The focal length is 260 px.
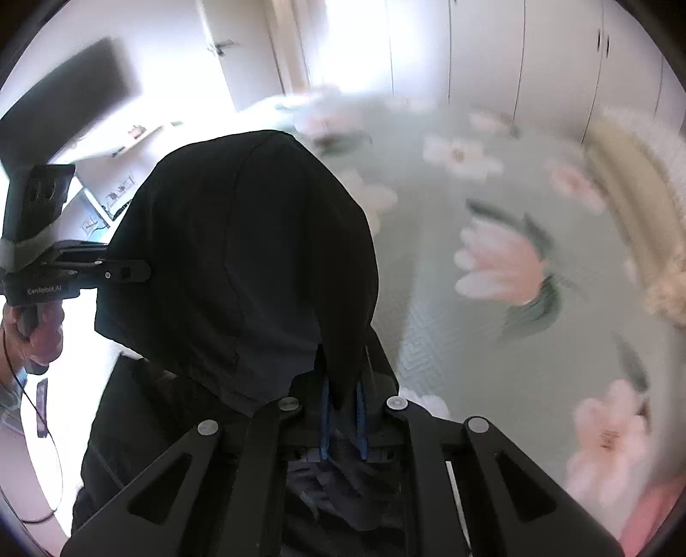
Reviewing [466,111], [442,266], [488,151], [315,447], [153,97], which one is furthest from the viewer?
[153,97]

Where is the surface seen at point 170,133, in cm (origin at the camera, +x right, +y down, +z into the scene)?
(-129.2, -116.0, 145.4)

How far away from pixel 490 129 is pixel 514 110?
0.95 meters

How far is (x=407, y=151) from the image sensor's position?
20.12 inches

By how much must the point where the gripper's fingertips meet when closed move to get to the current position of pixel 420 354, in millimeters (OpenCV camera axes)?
(85, 38, 146)

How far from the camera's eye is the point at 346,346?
107 millimetres

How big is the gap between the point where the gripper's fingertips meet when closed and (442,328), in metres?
0.20

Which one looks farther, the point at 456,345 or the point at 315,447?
the point at 456,345

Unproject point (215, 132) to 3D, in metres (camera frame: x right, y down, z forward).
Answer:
(-0.447, -0.547, 0.754)

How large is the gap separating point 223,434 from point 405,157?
1.836 ft

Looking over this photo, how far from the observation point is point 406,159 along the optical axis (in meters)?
0.49

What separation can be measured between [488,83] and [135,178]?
2.37m

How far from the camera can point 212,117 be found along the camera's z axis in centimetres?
172.7

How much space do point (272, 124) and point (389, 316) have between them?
0.71 metres

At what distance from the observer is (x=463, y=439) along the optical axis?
0.210ft

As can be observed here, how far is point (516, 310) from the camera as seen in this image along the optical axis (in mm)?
286

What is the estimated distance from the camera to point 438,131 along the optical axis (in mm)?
567

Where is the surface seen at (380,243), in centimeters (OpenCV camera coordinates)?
(5.5, -6.1, 36.9)

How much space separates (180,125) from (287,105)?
1.39 metres

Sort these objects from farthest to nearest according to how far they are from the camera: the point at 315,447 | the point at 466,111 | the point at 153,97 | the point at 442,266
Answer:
1. the point at 153,97
2. the point at 466,111
3. the point at 442,266
4. the point at 315,447

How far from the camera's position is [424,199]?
0.41 metres

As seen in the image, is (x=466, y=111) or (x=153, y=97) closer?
(x=466, y=111)

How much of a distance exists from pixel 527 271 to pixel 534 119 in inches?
57.72

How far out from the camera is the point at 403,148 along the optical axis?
52.0 centimetres

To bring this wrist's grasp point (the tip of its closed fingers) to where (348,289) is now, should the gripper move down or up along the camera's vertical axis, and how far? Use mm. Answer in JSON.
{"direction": "up", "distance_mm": 35}

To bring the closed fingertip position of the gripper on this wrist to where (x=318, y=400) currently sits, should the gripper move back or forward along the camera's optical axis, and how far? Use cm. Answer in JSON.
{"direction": "back", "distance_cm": 4.4}

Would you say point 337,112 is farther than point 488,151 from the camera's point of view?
Yes
